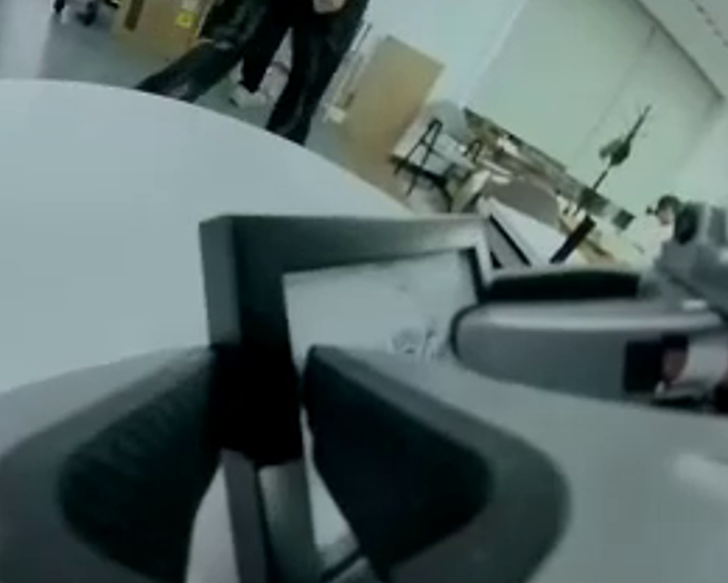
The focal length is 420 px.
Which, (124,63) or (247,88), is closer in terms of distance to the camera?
(124,63)

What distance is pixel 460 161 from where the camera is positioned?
11.333ft

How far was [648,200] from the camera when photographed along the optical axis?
17.085 ft

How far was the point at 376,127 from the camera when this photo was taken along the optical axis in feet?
11.199

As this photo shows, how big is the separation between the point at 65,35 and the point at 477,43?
316.3 cm

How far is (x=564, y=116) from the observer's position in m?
4.028

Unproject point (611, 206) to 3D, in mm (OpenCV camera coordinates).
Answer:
(3087, -867, 5074)

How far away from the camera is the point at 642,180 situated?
4.935 metres

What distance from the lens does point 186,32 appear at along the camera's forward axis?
6.362 ft

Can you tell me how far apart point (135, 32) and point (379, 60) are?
190.3 cm

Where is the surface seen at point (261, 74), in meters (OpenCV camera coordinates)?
(-0.532, -1.171, 2.043)

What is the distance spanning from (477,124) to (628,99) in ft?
6.317

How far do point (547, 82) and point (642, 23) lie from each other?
4.248 feet

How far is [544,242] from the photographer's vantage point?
135.4 cm

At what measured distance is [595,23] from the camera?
3389 mm

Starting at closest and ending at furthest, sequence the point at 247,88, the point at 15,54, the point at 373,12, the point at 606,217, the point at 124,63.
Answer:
the point at 15,54
the point at 124,63
the point at 247,88
the point at 373,12
the point at 606,217

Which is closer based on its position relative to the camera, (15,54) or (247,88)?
(15,54)

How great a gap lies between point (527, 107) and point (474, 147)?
853 millimetres

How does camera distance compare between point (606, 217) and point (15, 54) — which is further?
point (606, 217)

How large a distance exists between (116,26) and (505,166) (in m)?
3.545

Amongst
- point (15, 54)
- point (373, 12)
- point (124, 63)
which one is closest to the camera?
point (15, 54)

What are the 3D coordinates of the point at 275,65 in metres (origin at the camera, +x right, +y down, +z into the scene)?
(-0.529, -1.427, 2.392)

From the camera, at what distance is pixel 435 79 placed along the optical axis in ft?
10.691
